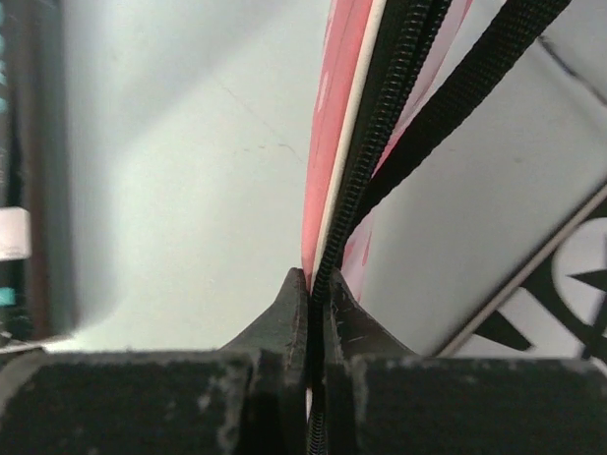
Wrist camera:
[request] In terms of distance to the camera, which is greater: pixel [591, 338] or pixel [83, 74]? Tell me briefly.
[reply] Of pixel [591, 338] and pixel [83, 74], the one farther from the camera is pixel [83, 74].
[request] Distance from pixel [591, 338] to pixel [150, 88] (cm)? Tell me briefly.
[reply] The segment joining pixel [150, 88] and pixel [591, 338] has a length of 46.4 cm.
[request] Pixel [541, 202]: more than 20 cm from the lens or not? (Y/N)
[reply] Y
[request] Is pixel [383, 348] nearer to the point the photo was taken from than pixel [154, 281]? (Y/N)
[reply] Y
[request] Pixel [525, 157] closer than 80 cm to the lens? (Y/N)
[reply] Y
